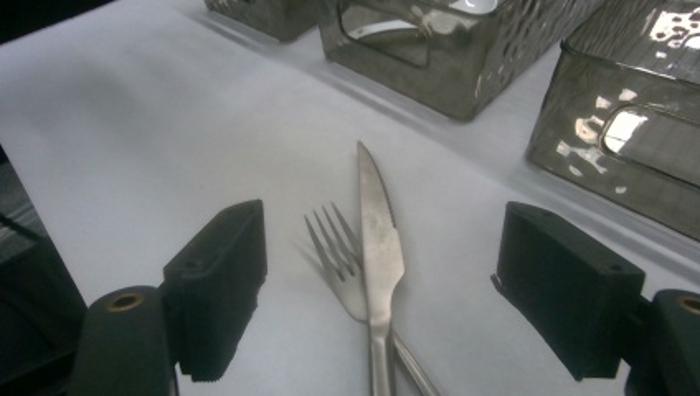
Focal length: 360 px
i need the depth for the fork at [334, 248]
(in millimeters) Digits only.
197
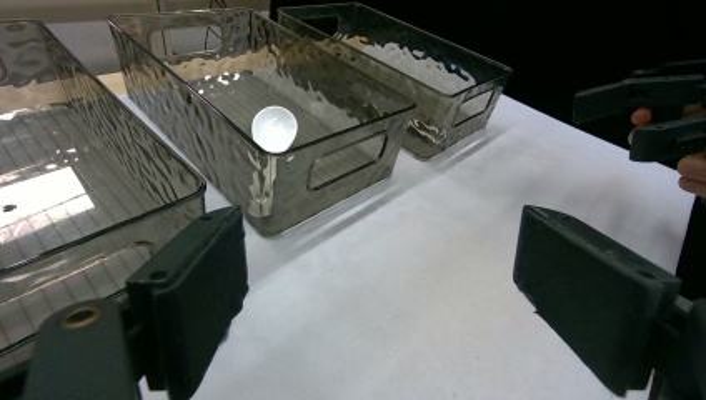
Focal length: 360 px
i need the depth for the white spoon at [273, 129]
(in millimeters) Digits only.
344
